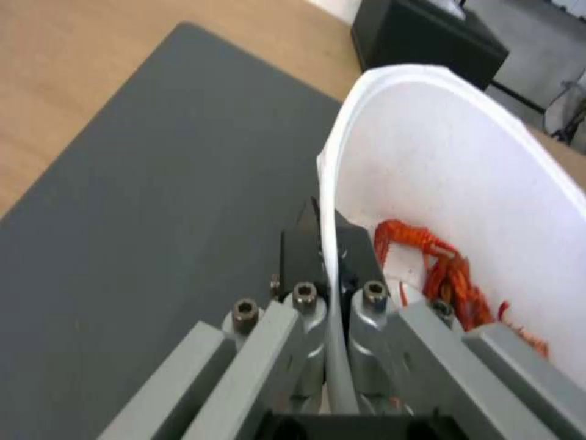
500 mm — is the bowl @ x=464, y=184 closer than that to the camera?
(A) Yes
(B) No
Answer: (A) Yes
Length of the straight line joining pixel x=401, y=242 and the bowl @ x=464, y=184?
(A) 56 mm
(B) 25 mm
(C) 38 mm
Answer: (A) 56 mm
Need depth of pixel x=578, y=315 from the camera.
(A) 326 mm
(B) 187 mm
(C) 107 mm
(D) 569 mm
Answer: (B) 187 mm
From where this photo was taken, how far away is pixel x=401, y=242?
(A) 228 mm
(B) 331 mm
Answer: (A) 228 mm
